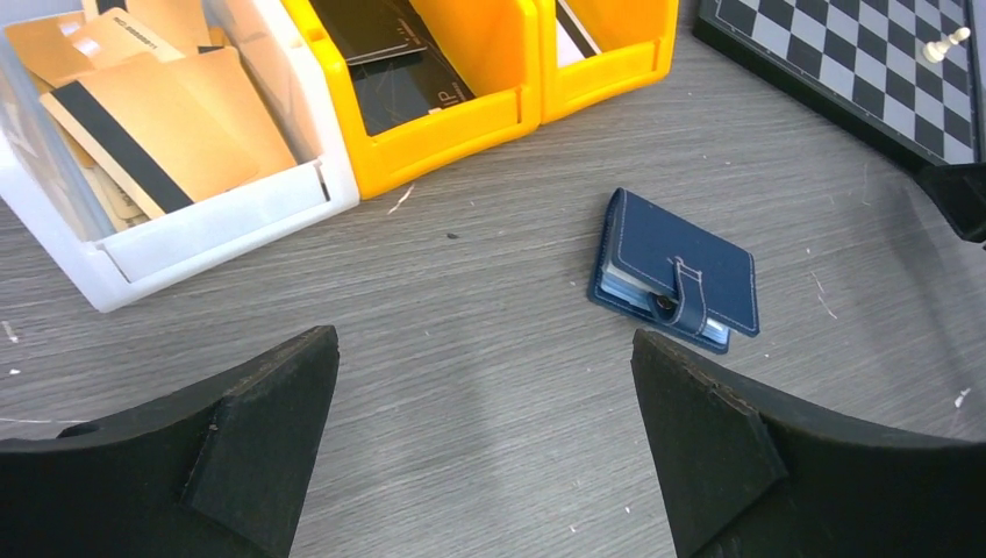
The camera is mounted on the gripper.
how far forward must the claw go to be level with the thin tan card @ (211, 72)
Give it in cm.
around 17.0 cm
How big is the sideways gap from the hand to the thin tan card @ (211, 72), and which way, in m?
0.144 m left
